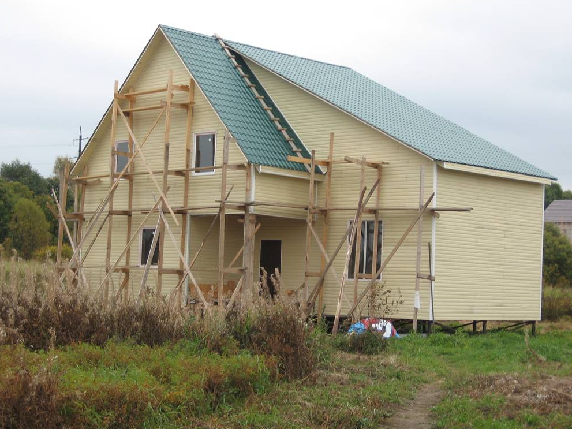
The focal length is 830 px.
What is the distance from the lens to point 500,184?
77.9 ft

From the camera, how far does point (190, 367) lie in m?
11.8

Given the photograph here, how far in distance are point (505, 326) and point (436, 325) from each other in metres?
4.58

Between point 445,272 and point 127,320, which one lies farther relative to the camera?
point 445,272

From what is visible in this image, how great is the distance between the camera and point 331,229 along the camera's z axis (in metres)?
23.6

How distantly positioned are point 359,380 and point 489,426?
341cm

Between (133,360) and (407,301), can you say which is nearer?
(133,360)

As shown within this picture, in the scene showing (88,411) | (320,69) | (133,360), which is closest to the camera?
(88,411)

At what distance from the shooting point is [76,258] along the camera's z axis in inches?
994

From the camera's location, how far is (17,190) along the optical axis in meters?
53.2

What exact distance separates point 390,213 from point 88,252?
31.7ft

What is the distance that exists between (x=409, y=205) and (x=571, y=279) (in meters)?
22.3

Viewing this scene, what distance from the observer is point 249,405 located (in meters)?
11.7

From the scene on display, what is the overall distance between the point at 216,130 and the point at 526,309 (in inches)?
410

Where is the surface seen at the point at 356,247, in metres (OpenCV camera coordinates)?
(1.89, 0.88, 22.27)

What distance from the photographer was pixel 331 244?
23.5 meters

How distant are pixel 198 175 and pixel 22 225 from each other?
77.2 feet

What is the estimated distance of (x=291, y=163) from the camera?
23.1 metres

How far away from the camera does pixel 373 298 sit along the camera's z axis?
19.7 meters

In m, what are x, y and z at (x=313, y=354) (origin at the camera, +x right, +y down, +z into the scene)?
(0.47, 2.41, 14.29)

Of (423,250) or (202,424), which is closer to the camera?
(202,424)

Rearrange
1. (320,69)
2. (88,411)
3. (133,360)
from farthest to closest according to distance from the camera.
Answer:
(320,69) > (133,360) > (88,411)

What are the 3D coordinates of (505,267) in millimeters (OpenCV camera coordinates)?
(6263, 1512, 23644)
